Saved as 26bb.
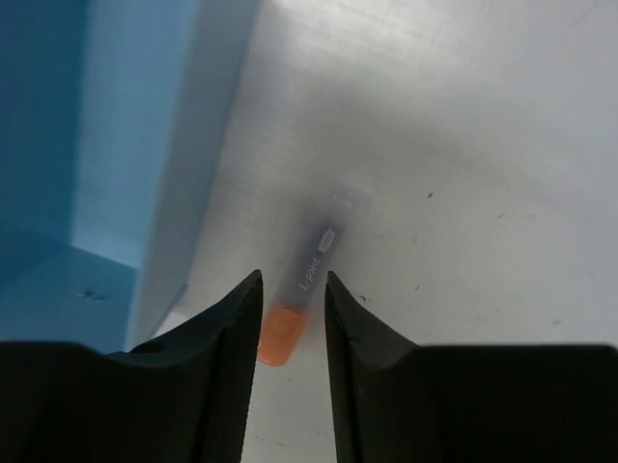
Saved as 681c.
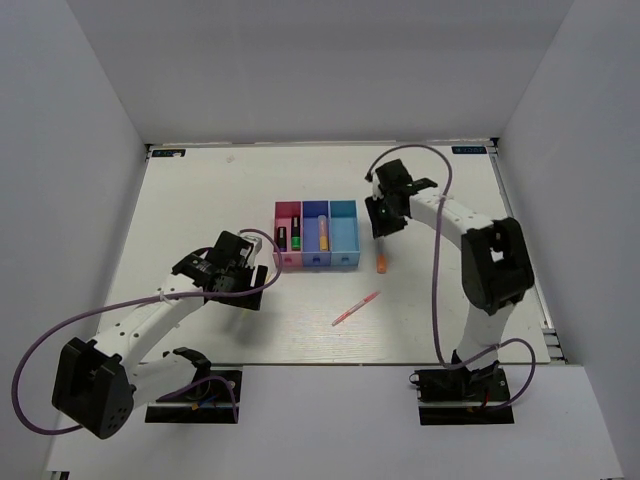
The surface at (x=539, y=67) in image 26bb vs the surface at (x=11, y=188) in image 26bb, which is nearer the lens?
For the surface at (x=539, y=67) in image 26bb versus the surface at (x=11, y=188) in image 26bb, closer to the camera is the surface at (x=539, y=67) in image 26bb.
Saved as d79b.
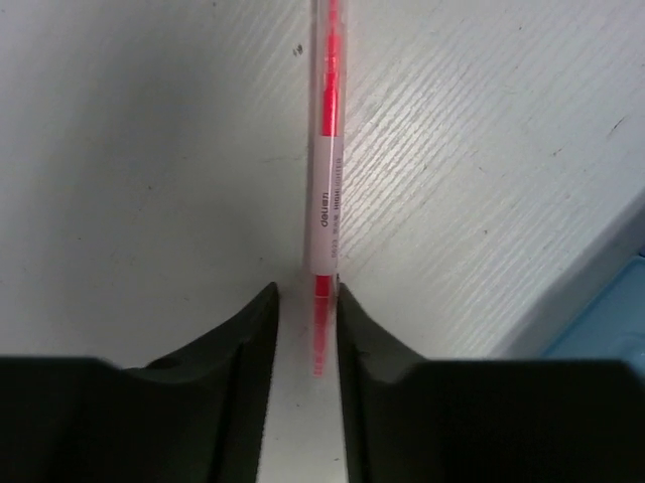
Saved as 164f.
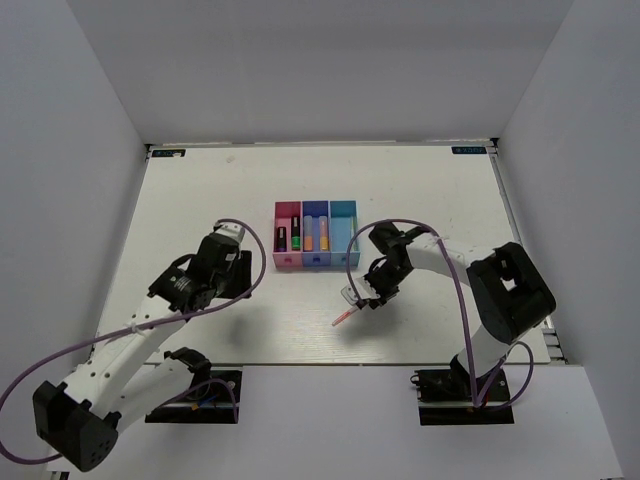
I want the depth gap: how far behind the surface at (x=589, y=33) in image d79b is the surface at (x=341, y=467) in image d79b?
Depth-wise, the surface at (x=341, y=467) in image d79b exceeds the surface at (x=589, y=33) in image d79b by 4.6 centimeters.
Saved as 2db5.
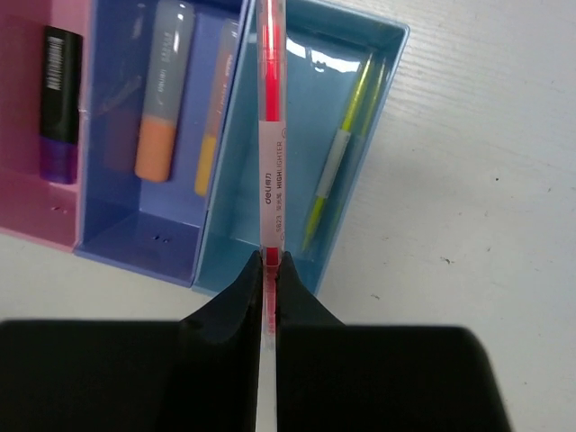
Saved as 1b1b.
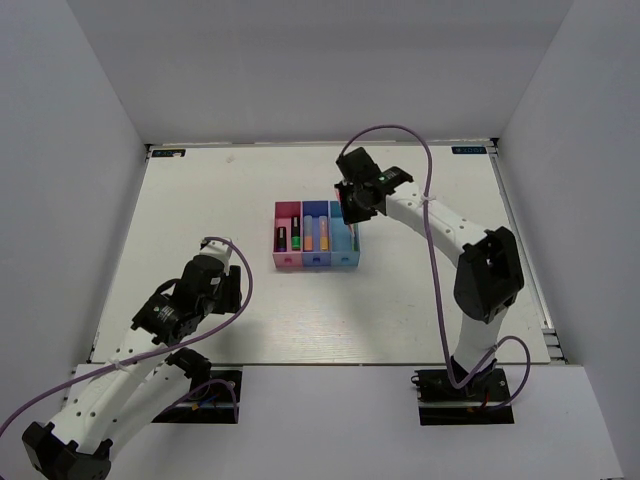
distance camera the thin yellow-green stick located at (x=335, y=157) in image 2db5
The estimated depth of the thin yellow-green stick located at (x=335, y=157) in image 2db5 from the camera is 24.3 centimeters.
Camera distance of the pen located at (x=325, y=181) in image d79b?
The pen located at (x=325, y=181) in image d79b has a depth from the camera of 13.5 centimeters.
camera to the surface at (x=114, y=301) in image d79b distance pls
The range from the camera to the surface at (x=114, y=301) in image d79b is 14.4 centimeters.
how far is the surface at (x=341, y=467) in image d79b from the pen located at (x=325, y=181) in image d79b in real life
The actual distance between the pen located at (x=325, y=181) in image d79b and the surface at (x=341, y=467) in image d79b is close to 13.2 centimeters.
